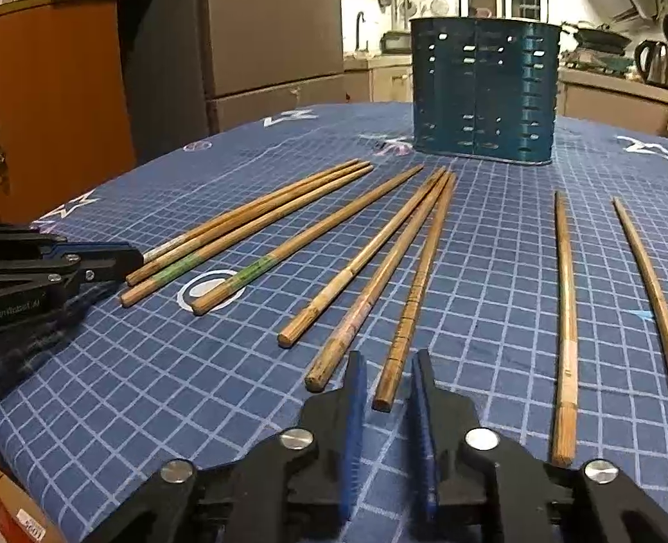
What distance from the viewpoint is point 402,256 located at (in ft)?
0.66

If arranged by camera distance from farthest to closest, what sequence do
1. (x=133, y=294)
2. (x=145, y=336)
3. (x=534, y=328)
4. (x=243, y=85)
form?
(x=243, y=85) → (x=133, y=294) → (x=145, y=336) → (x=534, y=328)

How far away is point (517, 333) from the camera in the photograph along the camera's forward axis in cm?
14.3

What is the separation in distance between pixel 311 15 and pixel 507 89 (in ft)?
2.94

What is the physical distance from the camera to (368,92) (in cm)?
158.8

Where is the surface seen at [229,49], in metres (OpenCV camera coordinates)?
(-0.253, -0.497, 0.780)

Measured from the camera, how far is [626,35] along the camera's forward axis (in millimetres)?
1590

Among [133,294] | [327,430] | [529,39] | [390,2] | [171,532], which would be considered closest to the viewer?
[171,532]

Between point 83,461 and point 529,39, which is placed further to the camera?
point 529,39

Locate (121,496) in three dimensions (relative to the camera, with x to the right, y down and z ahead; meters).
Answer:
(-0.067, 0.068, 0.094)

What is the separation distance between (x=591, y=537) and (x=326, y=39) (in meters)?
1.26

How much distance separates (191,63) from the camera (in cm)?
78.7

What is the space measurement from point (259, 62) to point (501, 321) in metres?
0.93

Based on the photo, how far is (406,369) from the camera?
13.5 centimetres

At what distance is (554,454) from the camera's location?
3.61 inches

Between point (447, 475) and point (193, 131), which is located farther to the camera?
point (193, 131)

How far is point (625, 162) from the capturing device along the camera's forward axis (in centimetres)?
33.8

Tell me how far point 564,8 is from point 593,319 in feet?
11.47

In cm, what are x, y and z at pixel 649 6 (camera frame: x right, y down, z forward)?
(153.4, -134.9, 116.1)

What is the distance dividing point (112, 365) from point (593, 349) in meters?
0.20

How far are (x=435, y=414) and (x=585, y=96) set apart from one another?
1568mm

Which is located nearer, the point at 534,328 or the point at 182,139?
the point at 534,328

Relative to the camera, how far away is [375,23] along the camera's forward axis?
2643 millimetres
